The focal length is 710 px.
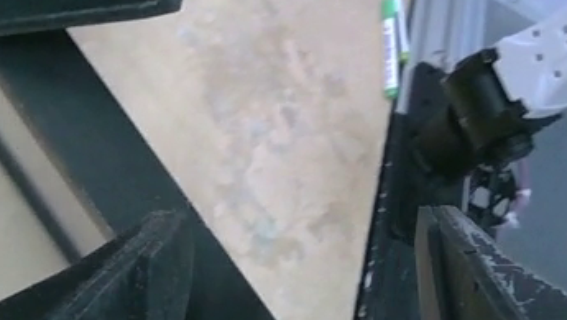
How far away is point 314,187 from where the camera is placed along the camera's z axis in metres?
0.603

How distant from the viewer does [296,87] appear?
0.639 metres

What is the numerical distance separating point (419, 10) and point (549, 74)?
0.271m

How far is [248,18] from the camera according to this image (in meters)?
0.648

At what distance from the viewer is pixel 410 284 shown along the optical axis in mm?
599

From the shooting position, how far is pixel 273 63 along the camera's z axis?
0.638 m

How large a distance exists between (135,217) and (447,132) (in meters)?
0.485

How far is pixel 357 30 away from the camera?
703mm

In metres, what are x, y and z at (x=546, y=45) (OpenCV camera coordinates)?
(0.196, -0.085, 0.506)

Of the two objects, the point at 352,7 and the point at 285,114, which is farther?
the point at 352,7

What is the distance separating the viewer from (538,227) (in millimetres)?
695

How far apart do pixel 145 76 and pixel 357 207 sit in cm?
21.0

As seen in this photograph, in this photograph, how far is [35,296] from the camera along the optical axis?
0.323 feet

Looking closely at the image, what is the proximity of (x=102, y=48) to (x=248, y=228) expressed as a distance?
0.184 metres

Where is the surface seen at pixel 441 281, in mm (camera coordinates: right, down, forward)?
(28, 21, 126)

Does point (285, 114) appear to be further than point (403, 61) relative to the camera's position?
No

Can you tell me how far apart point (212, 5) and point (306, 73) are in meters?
0.104

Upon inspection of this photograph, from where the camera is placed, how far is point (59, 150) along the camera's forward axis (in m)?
0.166

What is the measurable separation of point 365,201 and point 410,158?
0.219 ft

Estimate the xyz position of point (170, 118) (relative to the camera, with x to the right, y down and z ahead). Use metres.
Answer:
(-0.088, -0.034, 0.569)
